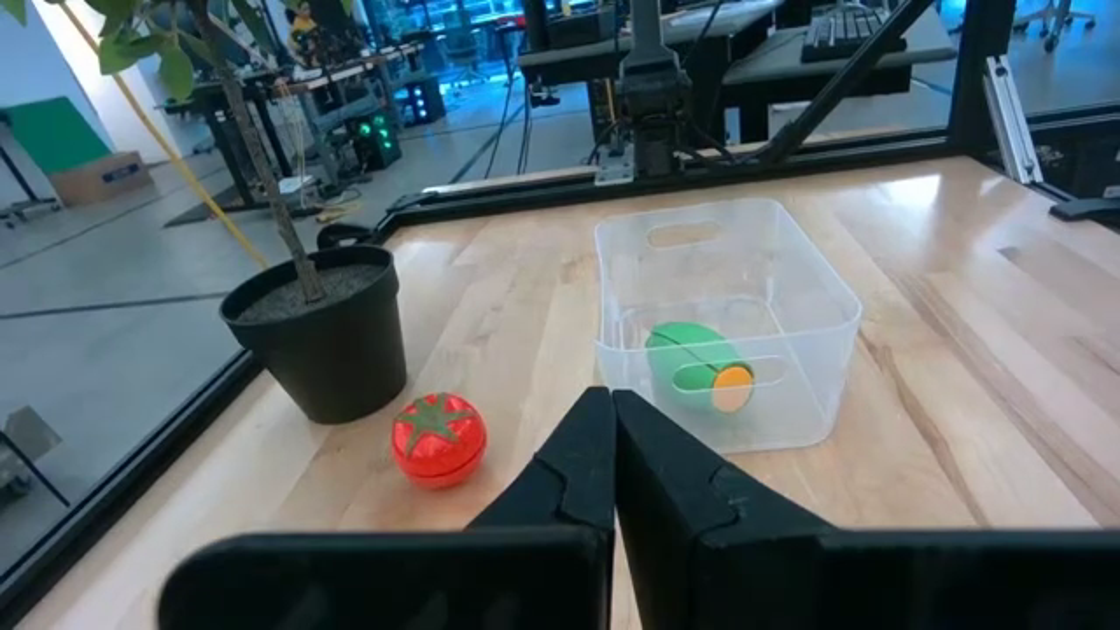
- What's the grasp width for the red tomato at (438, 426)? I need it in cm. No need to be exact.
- My estimate is 5 cm.
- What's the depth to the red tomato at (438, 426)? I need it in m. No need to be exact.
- 0.32 m, roughly.
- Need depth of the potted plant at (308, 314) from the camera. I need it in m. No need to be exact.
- Close to 0.35 m.
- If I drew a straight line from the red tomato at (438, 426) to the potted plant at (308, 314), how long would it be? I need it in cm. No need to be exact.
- 11 cm or so.
